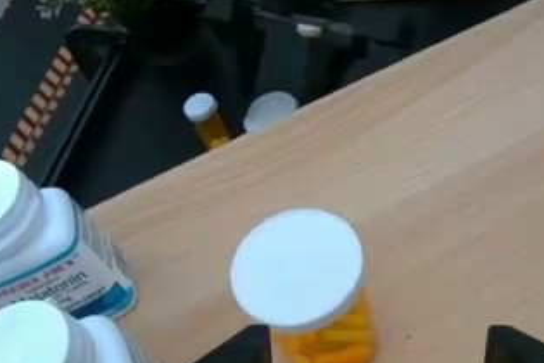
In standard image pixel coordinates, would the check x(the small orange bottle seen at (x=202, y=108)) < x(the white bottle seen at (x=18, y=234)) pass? no
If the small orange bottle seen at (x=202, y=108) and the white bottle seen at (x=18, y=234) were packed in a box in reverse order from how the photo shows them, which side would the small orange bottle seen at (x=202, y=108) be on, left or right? left
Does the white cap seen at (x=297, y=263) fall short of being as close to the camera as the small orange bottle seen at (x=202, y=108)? no
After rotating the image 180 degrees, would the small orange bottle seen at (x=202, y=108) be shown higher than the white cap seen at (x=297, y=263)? no
